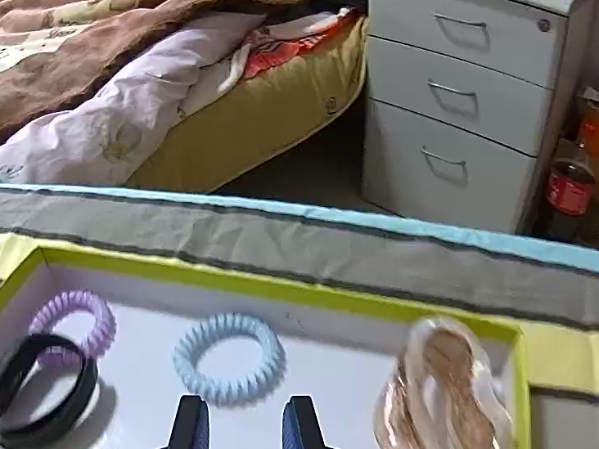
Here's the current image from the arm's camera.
Query: Reading the picture like a line of English text, which of the blue coil at (237, 388) or the black wristband at (15, 366) would you reach last?
Result: The blue coil
Query: If a tape measure were stretched from the blue coil at (237, 388) to the black wristband at (15, 366), which way would it unroll in the image, left or right?
Result: Left
